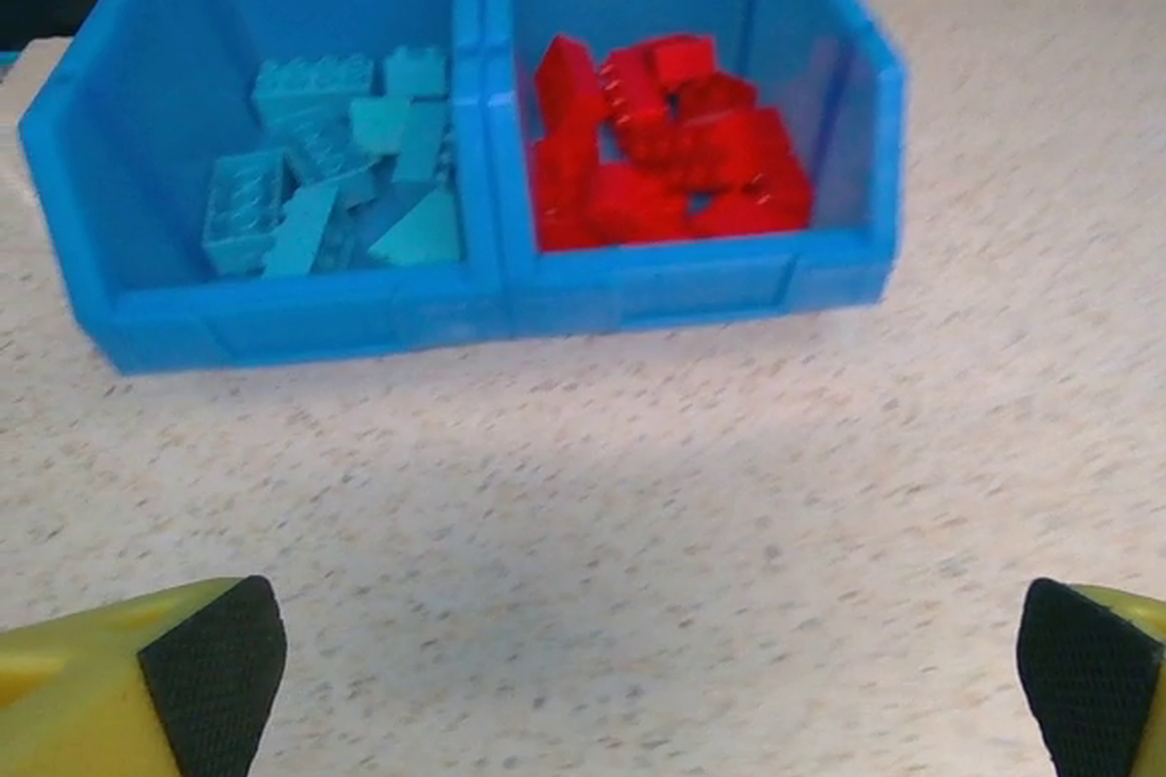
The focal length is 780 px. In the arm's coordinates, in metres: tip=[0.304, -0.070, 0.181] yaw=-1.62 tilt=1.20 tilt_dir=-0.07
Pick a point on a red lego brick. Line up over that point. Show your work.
Red lego brick: at (681, 58)
Going straight down, the gripper lands: below the image
Offset right in the image ≈ 0.021 m
Offset up in the image ≈ 0.349 m
Image right, in the arm's axes = (cos(yaw), sin(yaw)) = (cos(-1.62), sin(-1.62)) = (-0.049, -0.999)
Image up, in the arm's axes = (-sin(yaw), cos(yaw)) = (0.999, -0.049)
Move = offset right × image right + offset up × image up = 0.021 × (-0.049, -0.999) + 0.349 × (0.999, -0.049) = (0.348, -0.038) m
Goal = tip + move = (0.304, -0.070) + (0.348, -0.038) = (0.652, -0.108) m
Distance to move = √(0.348² + (-0.038)²) = 0.350 m
Already lined up (within 0.02 m)? 0.350 ≥ 0.02, so no
